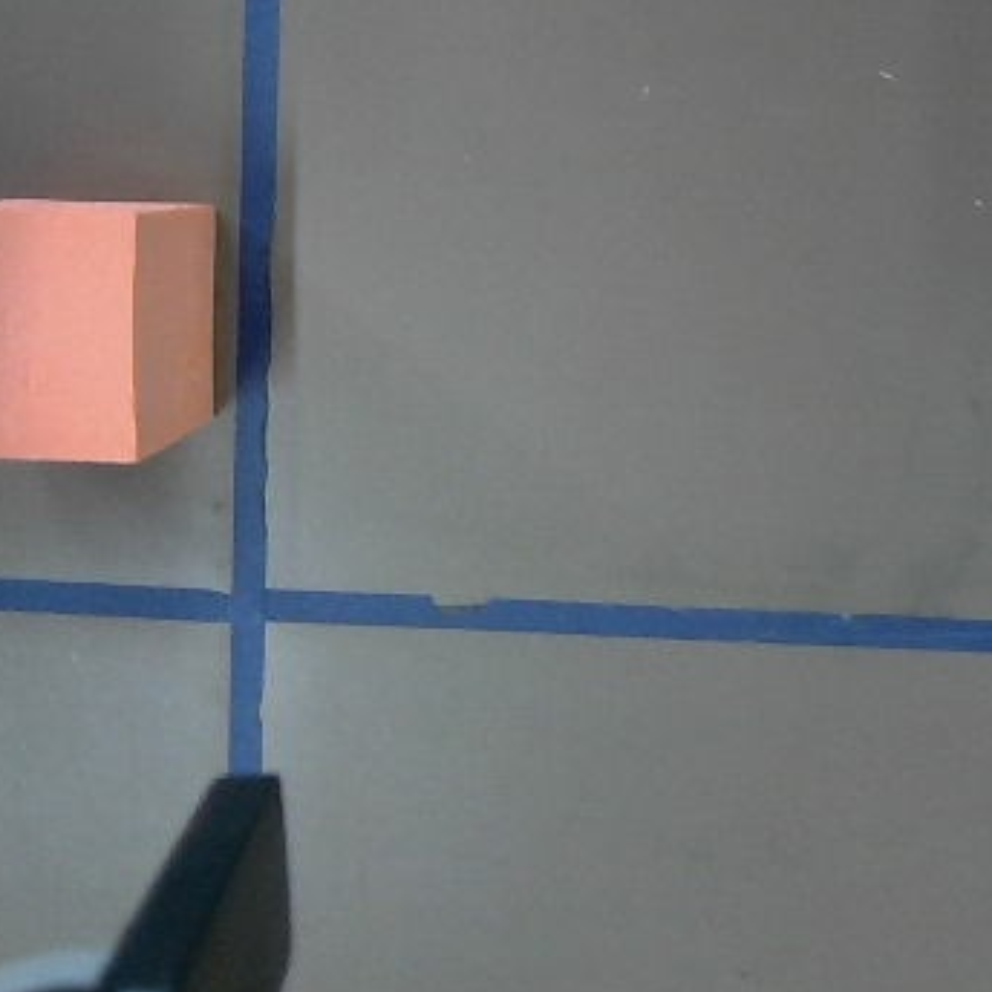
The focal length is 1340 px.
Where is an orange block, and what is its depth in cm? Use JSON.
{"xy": [56, 318], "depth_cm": 33.0}
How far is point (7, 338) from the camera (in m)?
0.33
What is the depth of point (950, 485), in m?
0.39
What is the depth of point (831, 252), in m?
0.38
